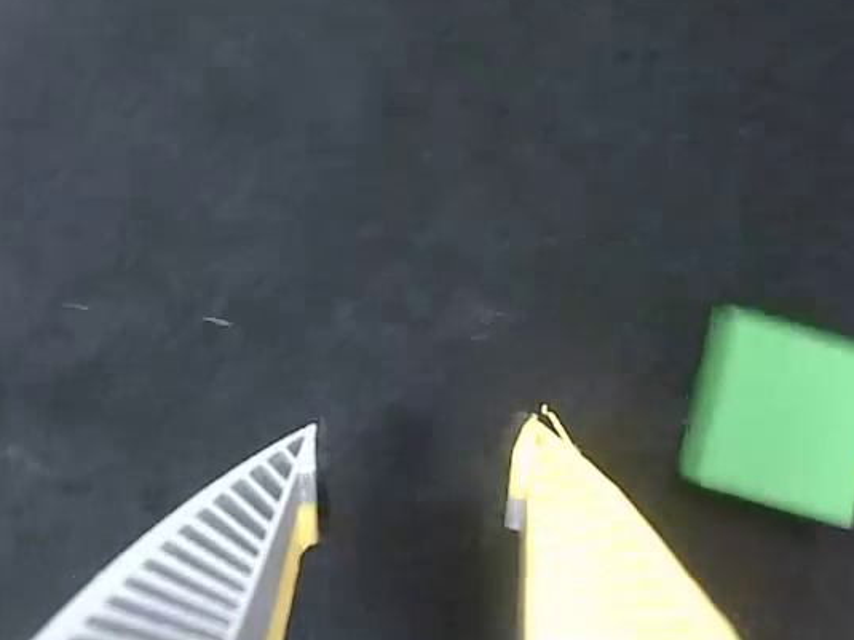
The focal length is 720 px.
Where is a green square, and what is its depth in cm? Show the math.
Location: (784, 415)
Opposite edges: (759, 504), (807, 327)
Span in the image = √((807 - 759)² + (504 - 327)²) = 183 px
Physical span ≈ 3.8 cm
Depth = focal length · physical span / span in the image = 720 · 3.8 / 183 = 15.0 cm
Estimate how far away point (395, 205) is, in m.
0.151
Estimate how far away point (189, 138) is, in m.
0.148
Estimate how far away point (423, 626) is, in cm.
15.4
